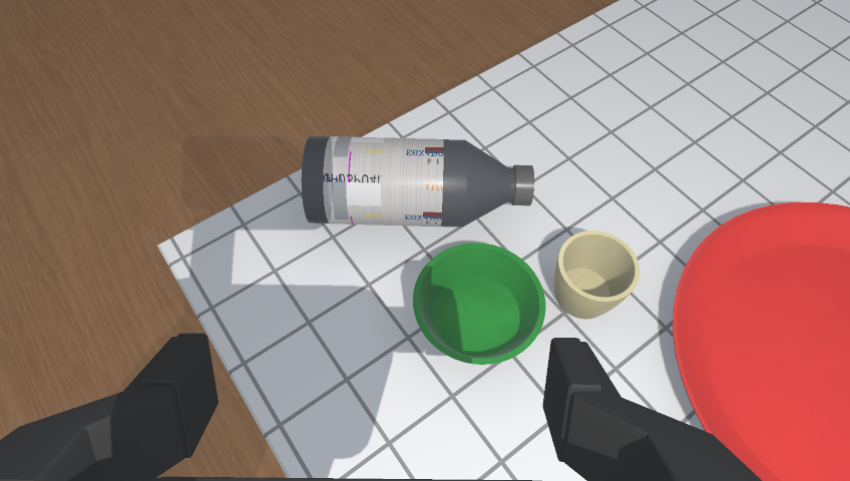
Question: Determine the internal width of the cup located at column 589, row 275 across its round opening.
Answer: About 5 centimeters.

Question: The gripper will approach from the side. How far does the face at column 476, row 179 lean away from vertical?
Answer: About 48 degrees.

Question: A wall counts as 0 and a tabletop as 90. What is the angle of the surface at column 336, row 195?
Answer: About 34 degrees.

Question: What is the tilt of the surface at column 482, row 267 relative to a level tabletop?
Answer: About 67 degrees.

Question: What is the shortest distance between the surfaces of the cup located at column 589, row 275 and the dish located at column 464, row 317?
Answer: About 1 centimeter.

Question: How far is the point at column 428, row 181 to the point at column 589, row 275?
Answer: About 14 centimeters.

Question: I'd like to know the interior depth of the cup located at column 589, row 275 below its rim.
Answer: About 4 centimeters.

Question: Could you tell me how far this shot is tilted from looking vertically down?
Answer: About 31 degrees.

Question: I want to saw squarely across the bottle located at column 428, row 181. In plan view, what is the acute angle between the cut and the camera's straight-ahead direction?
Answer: About 2 degrees.

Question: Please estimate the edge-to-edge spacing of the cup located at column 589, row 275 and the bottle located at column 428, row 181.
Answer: About 4 centimeters.

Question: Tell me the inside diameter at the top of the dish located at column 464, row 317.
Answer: About 8 centimeters.

